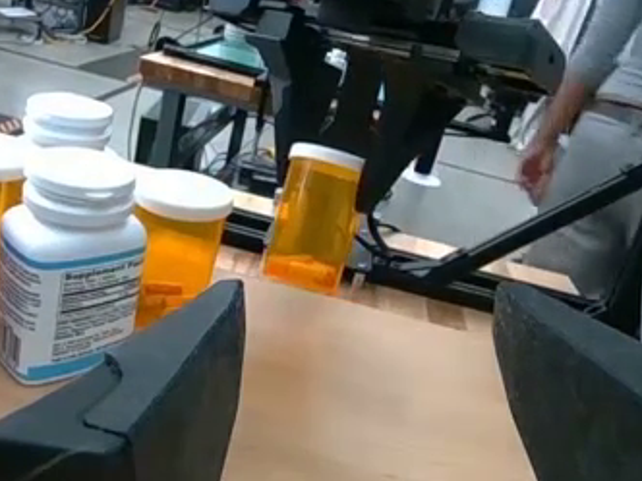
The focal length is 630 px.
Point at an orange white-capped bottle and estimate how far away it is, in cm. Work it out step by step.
Location: (318, 215)
Opposite edges: (299, 286), (332, 148)
Span in the image = sqrt((332 - 299)**2 + (286 - 148)**2) = 142 px
Real span ~ 7.0 cm
Depth = focal length * real span / span in the image = 630 * 7.0 / 142 = 31.1 cm
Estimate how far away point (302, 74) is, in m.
0.322
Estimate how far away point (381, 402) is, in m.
0.284
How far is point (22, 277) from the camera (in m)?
0.224
